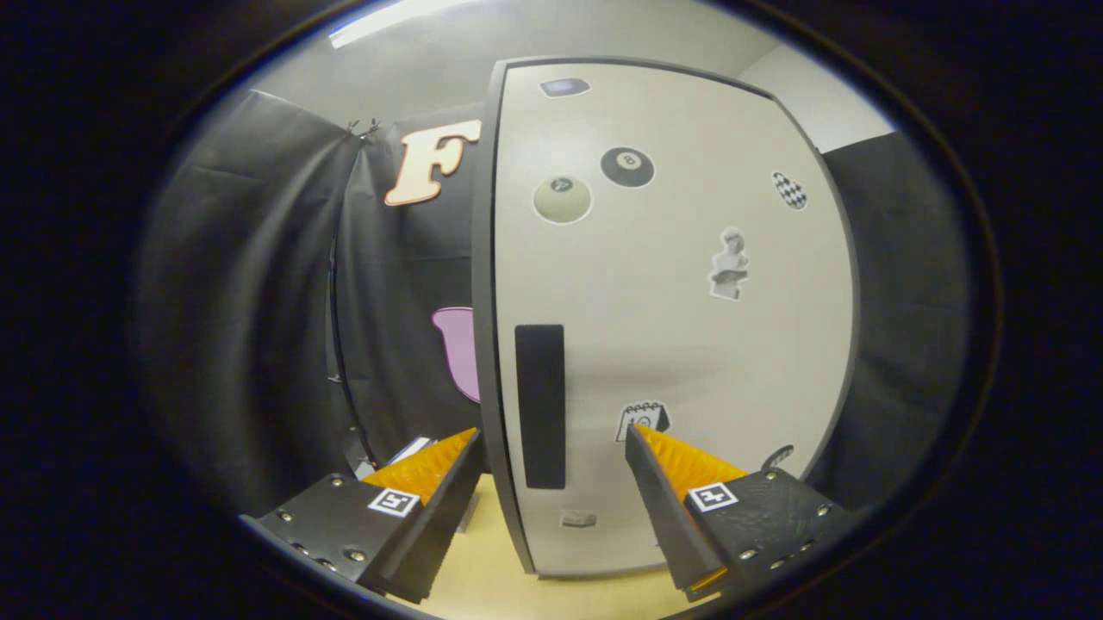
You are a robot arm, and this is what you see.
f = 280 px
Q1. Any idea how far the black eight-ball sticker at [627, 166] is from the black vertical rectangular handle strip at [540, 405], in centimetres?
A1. ~21.4 centimetres

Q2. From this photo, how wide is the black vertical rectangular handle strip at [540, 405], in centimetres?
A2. ~3.3 centimetres

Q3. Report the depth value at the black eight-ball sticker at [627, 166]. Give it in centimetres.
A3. ~18.1 centimetres

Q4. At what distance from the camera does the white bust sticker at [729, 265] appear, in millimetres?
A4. ~181 millimetres

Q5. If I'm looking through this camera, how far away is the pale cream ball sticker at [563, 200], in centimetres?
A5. ~18.7 centimetres

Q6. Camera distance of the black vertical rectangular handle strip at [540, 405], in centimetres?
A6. ~19.1 centimetres

